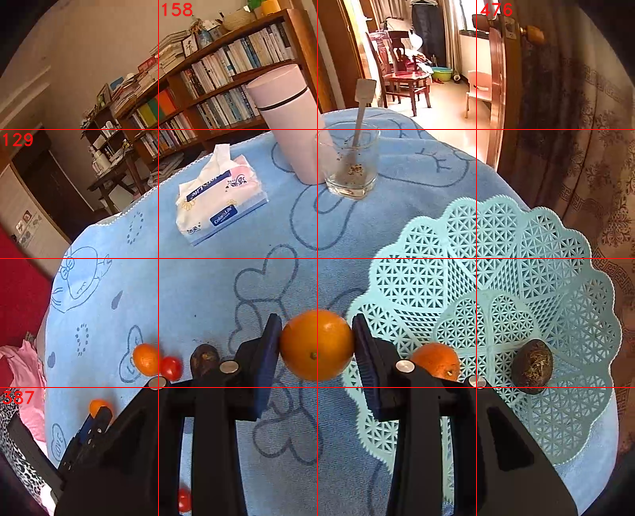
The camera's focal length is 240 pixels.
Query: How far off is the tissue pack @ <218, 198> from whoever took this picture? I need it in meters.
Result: By my estimate, the tissue pack @ <218, 198> is 0.291 meters from the camera.
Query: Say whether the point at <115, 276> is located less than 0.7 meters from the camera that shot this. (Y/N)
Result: Y
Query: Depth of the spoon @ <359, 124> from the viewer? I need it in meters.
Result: The spoon @ <359, 124> is at a depth of 0.257 meters.
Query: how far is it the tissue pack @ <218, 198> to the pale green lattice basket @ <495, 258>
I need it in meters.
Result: The 3D distance between the tissue pack @ <218, 198> and the pale green lattice basket @ <495, 258> comes to 0.313 meters.
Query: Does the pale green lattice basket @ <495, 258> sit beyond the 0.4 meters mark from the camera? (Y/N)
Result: N
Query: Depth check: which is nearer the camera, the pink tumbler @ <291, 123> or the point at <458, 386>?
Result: In the comparison between the pink tumbler @ <291, 123> and the point at <458, 386>, the closer to the camera is the point at <458, 386>.
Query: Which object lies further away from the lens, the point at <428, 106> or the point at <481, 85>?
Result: Given the point at <428, 106> and the point at <481, 85>, the farther one from the lens is the point at <428, 106>.
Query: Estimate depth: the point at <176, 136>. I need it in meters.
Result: The point at <176, 136> is at a depth of 1.388 meters.
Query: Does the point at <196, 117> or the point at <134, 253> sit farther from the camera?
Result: Out of the point at <196, 117> and the point at <134, 253>, the one further from the camera is the point at <196, 117>.
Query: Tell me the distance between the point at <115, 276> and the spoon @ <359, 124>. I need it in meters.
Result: From the point at <115, 276> to the spoon @ <359, 124> it is 0.473 meters.
